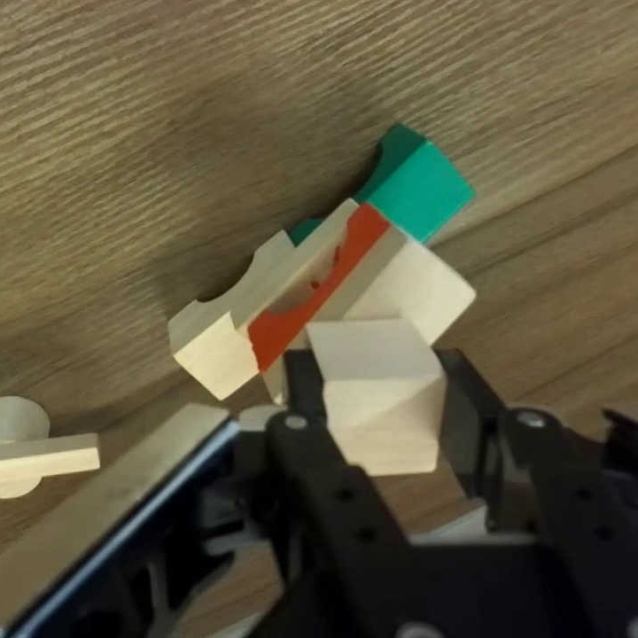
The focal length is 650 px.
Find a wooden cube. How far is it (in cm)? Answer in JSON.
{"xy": [377, 354], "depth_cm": 16.2}
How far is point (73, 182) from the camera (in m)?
0.239
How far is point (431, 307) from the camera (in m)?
0.183
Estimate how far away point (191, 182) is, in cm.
24.8
